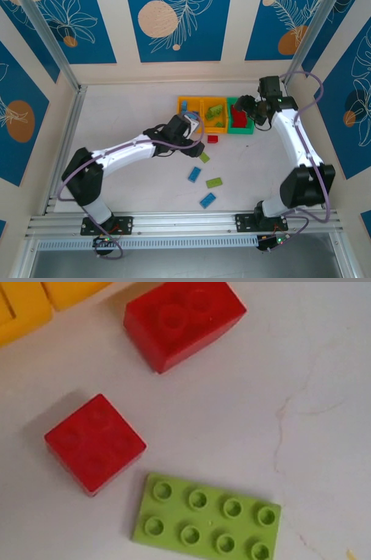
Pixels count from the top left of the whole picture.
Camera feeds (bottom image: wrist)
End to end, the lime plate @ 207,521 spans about 6 cm.
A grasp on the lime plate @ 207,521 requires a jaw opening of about 3 cm.
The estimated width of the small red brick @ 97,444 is 3 cm.
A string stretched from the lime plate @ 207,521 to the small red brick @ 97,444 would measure 6 cm.
